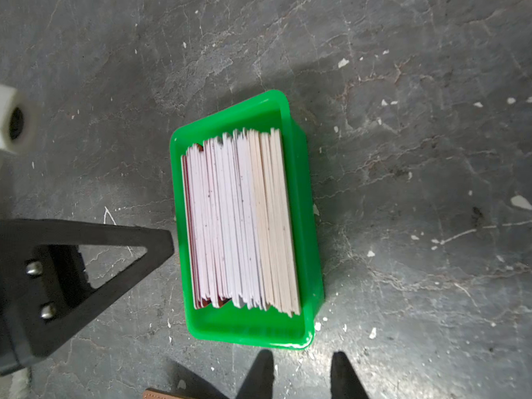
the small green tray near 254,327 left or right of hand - Left.
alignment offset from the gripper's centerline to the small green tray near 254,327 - Left by 1.1 in / down by 1.7 in.
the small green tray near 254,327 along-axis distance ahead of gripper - 2.1 in.
